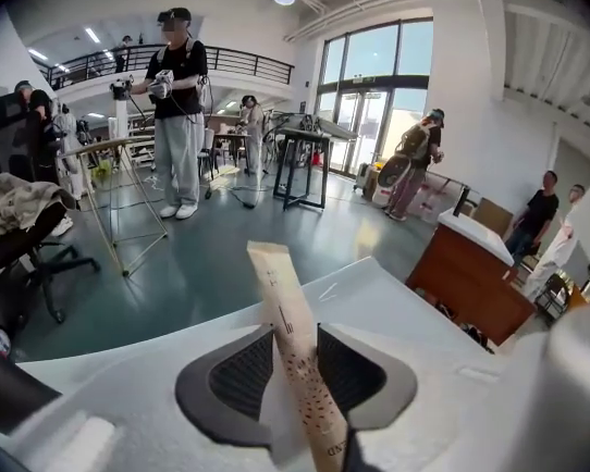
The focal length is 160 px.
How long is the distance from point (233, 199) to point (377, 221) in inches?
65.18

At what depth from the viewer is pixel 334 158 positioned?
4417 mm

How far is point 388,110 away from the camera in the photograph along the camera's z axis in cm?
286.8

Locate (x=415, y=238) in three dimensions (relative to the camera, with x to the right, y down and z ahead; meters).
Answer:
(1.316, 0.019, 1.560)

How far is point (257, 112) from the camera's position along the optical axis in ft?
8.333

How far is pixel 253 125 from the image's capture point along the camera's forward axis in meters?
2.568

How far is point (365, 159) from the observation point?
3674mm

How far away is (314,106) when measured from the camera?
4.405m

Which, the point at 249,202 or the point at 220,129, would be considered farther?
the point at 220,129

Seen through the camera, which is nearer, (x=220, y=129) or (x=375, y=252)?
(x=375, y=252)

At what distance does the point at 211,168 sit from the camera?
7.810ft

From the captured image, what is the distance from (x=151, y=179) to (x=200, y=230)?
7.326 feet

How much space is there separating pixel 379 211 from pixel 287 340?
2.427m

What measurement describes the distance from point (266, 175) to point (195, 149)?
1.918 meters

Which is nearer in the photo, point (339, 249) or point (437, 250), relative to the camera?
point (437, 250)

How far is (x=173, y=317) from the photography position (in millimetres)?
558

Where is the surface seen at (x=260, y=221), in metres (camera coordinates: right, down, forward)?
(-0.289, -0.125, 1.368)

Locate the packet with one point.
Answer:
(287, 326)
